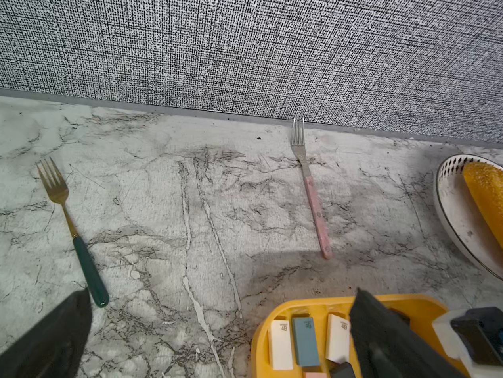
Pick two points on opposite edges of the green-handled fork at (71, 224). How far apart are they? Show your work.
Physical span ≈ 19.5 cm
Edges: (44, 161), (106, 304)
Apparent span = √((106 - 44)² + (304 - 161)²) = 156 px
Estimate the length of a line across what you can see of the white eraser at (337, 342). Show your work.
Physical span ≈ 1.4 cm
Edges: (337, 362), (339, 317)
Apparent span = √((339 - 337)² + (362 - 317)²) = 45 px
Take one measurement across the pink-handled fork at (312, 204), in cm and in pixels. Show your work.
Physical span ≈ 21.7 cm
Edges: (294, 117), (324, 257)
Apparent span = √((324 - 294)² + (257 - 117)²) = 143 px
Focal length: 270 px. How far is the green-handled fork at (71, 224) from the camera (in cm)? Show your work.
Depth = focal length × physical span / apparent span = 270 × 19.5 / 156 = 33.8 cm
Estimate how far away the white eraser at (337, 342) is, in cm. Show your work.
Depth = focal length × physical span / apparent span = 270 × 1.4 / 45 = 8.4 cm
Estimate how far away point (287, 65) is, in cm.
41.2
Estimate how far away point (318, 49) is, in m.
0.39
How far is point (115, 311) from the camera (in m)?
0.30
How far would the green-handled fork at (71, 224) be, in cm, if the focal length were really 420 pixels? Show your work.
Depth = focal length × physical span / apparent span = 420 × 19.5 / 156 = 52.5 cm
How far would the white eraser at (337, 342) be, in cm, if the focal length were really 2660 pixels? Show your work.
Depth = focal length × physical span / apparent span = 2660 × 1.4 / 45 = 82.8 cm
